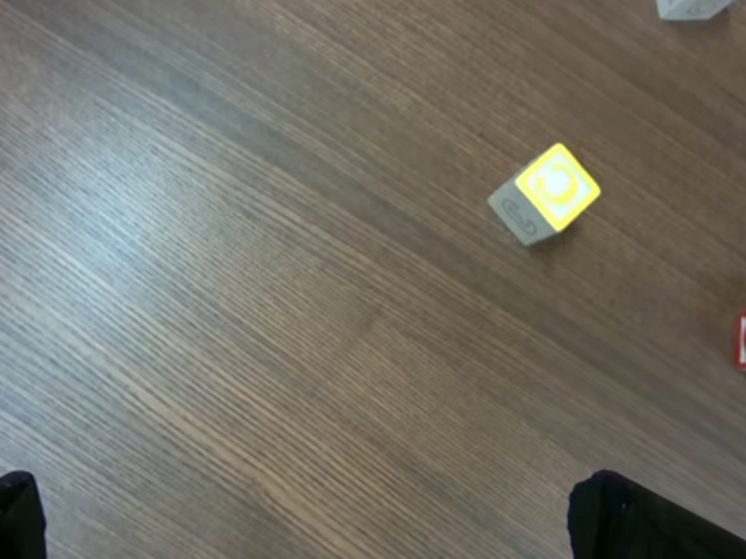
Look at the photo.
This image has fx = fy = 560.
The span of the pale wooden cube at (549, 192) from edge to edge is 3.9 centimeters.
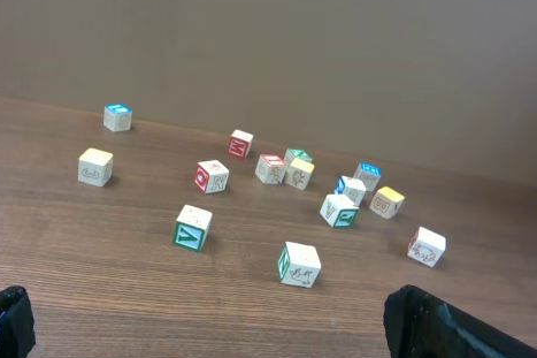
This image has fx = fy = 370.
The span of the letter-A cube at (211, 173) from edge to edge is 4.1 centimeters.
